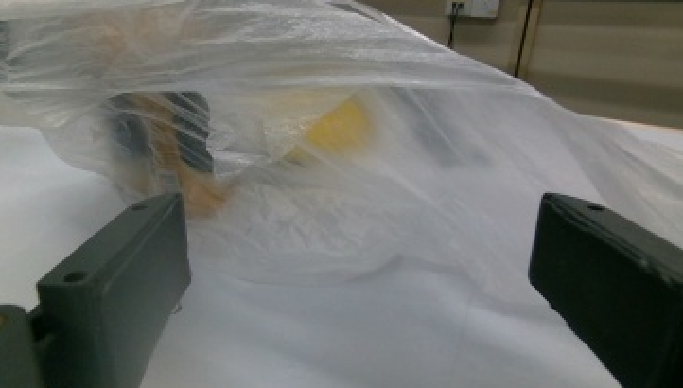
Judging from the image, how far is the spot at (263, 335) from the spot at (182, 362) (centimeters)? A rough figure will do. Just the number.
4
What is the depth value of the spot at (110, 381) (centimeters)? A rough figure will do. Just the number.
6
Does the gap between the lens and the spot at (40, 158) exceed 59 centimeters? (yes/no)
No.
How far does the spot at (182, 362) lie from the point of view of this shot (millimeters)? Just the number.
200
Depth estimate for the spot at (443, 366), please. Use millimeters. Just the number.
200
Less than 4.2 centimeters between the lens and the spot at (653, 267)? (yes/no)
No.
